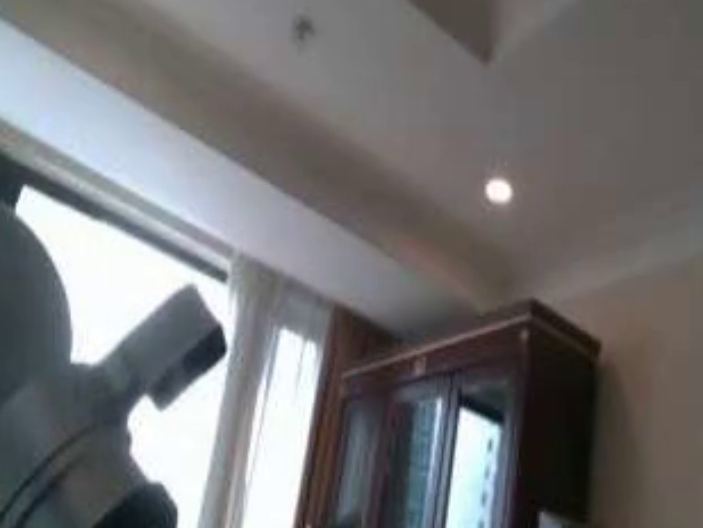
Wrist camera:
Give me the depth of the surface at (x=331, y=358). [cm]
453.1
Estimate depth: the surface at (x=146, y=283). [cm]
424.9
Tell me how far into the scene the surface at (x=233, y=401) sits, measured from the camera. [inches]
166.6
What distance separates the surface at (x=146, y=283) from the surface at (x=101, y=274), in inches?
9.5
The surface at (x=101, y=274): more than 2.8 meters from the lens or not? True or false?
True
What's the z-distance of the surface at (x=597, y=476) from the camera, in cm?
293.5
